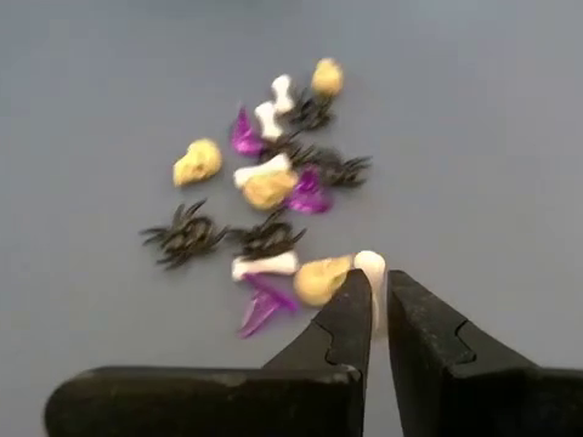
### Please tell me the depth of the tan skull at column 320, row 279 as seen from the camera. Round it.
14 cm

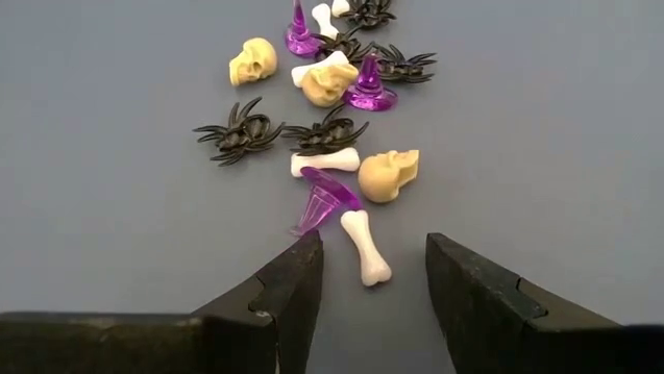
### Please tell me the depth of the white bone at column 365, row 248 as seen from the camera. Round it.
11 cm

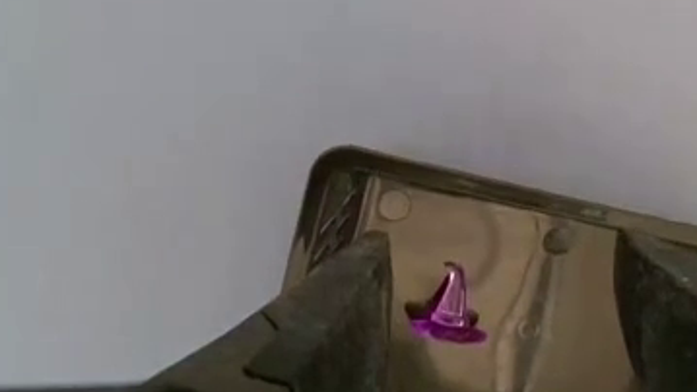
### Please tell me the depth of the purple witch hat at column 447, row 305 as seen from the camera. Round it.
19 cm

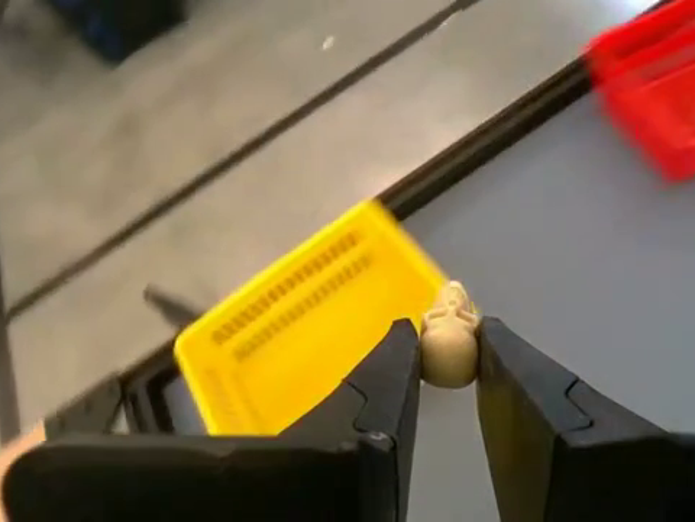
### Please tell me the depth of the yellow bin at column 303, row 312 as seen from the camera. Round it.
34 cm

